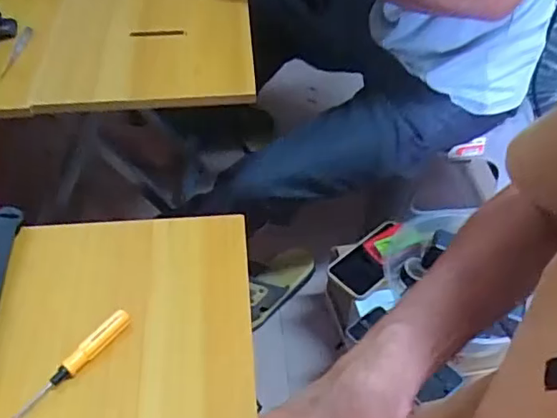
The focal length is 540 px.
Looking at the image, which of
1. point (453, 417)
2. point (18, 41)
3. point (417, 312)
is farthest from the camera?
point (18, 41)

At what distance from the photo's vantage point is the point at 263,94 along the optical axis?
4.257 ft

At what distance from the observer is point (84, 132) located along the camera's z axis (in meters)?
1.122

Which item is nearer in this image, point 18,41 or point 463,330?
point 463,330

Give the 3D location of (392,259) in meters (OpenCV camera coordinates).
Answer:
(0.184, 0.084, 0.906)

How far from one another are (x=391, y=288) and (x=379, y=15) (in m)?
0.447

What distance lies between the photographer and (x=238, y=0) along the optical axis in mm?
877

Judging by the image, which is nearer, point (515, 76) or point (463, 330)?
point (463, 330)

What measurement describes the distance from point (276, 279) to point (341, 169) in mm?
295

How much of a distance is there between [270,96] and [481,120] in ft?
1.748

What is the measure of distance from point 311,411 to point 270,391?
71.1 centimetres

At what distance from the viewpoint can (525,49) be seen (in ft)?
2.873

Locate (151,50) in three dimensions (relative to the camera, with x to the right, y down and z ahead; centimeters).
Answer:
(-20.8, -25.6, 87.0)

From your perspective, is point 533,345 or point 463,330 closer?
point 533,345

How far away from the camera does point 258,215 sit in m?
0.864

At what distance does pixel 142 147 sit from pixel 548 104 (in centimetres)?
94.4

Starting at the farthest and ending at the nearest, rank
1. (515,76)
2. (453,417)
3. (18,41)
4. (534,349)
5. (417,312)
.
(515,76) → (18,41) → (453,417) → (417,312) → (534,349)

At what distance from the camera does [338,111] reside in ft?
3.035

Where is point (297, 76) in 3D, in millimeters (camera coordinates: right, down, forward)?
(39, -309, 1290)

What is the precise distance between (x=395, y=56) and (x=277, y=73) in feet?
1.261

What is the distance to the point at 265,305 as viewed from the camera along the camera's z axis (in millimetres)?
1023

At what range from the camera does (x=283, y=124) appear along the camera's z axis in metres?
1.380

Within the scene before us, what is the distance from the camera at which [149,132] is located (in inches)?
49.47
